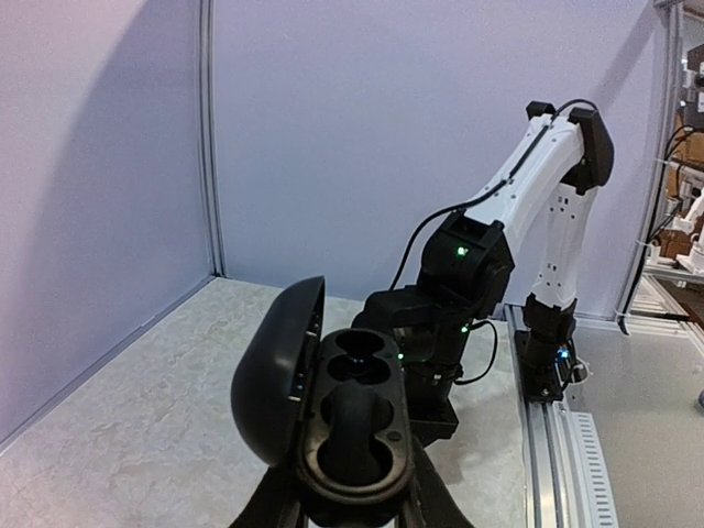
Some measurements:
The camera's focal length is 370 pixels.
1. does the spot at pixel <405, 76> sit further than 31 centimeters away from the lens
yep
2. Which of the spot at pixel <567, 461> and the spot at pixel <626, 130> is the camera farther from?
The spot at pixel <626, 130> is further.
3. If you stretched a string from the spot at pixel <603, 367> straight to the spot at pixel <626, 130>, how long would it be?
About 47.5 centimeters, straight-line.
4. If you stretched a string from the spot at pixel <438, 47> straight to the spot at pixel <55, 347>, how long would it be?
Around 89.3 centimeters, point to point.
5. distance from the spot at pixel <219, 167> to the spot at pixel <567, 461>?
93.1 centimeters or so.
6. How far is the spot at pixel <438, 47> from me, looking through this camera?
64.1 centimeters.
